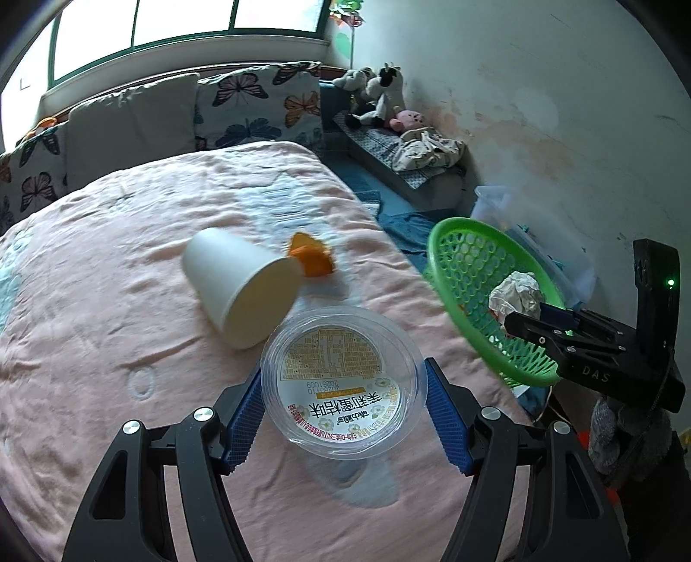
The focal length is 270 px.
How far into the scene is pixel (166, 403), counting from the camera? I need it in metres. Approximately 0.15 metres.
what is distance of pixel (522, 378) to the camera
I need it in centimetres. Approximately 22 centimetres.
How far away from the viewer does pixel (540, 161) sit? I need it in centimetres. Approximately 65 centimetres.
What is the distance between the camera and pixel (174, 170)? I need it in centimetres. Approximately 33 centimetres.
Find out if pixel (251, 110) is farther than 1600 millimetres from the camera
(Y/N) N.
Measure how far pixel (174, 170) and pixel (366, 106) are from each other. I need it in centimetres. Approximately 108 centimetres.
